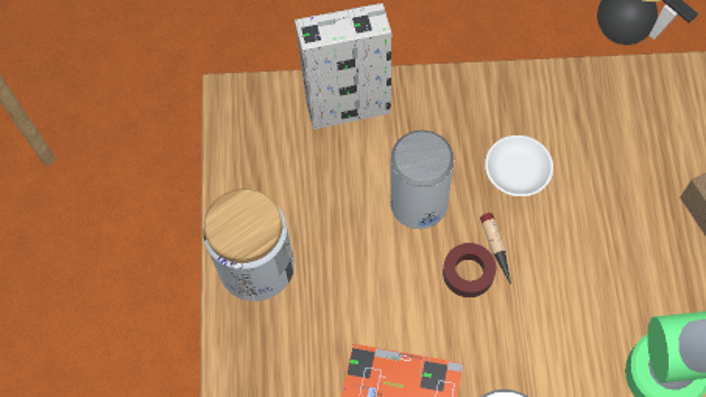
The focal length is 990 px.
Query: I'd like the distance from the camera to point (544, 181). Use millimeters. Answer in JSON.
Result: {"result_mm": 1140}
Query: What's the z-distance of point (423, 360) from the camera in millimeters? Answer in JSON.
Result: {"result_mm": 1041}
Query: whats closer to the camera point (276, 341) or point (167, 257)
Answer in JSON.
Result: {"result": "point (276, 341)"}
